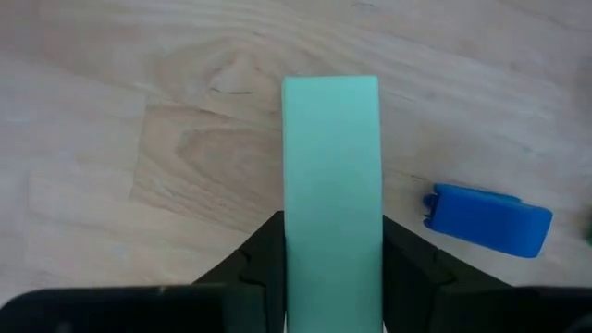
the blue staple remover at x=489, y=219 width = 2.0 cm
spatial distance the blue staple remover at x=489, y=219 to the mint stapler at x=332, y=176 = 6.6 cm
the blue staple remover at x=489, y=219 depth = 11.1 cm
